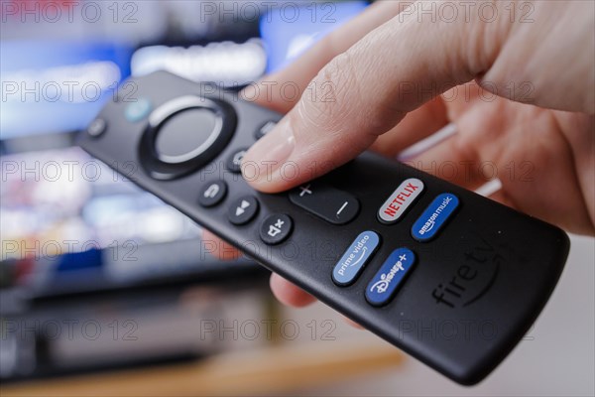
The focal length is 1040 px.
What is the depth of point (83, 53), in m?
0.366
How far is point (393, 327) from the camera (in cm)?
22.6
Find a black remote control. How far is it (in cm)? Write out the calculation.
Pixel: (342, 226)
Endpoints: (100, 115), (536, 314)
Size in the image = √((536 - 100)² + (314 - 115)²) = 479 px
Physical size ≈ 11.1 cm
Depth = focal length · physical size / size in the image = 1040 · 11.1 / 479 = 24.1 cm
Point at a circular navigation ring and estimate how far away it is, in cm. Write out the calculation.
Pixel: (185, 135)
Endpoints: (142, 164), (230, 106)
Size in the image = √((230 - 142)² + (164 - 106)²) = 105 px
Physical size ≈ 2.8 cm
Depth = focal length · physical size / size in the image = 1040 · 2.8 / 105 = 27.7 cm
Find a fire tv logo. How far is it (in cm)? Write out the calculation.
Pixel: (470, 277)
Endpoints: (442, 305), (496, 251)
Size in the image = √((496 - 442)² + (305 - 251)²) = 76 px
Physical size ≈ 1.6 cm
Depth = focal length · physical size / size in the image = 1040 · 1.6 / 76 = 21.9 cm
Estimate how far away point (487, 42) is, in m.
0.231
